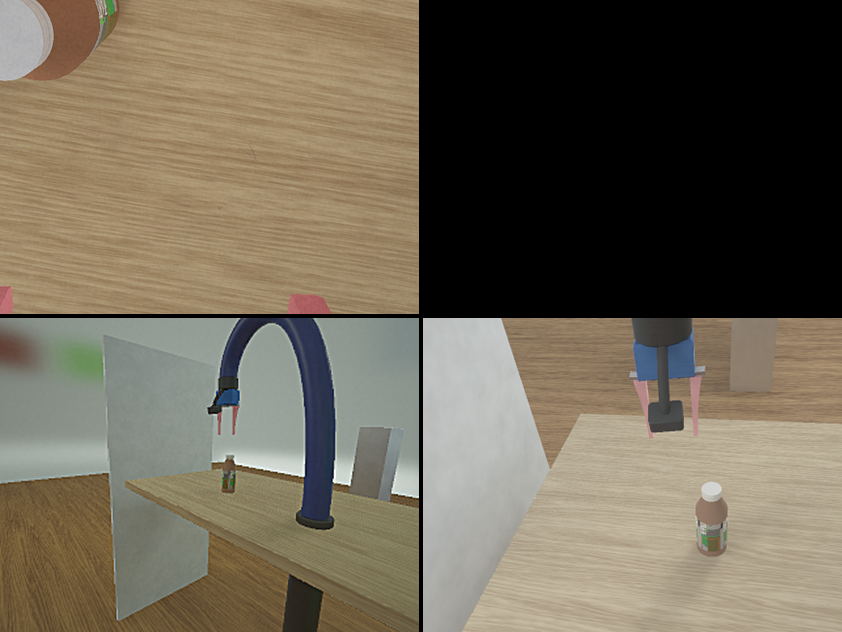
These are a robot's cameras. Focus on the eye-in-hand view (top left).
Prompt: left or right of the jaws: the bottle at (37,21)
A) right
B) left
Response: B

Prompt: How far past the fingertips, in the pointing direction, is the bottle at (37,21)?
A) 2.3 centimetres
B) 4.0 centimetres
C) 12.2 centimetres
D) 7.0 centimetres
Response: D

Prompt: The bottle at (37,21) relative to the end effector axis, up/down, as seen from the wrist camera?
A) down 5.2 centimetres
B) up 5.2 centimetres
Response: B

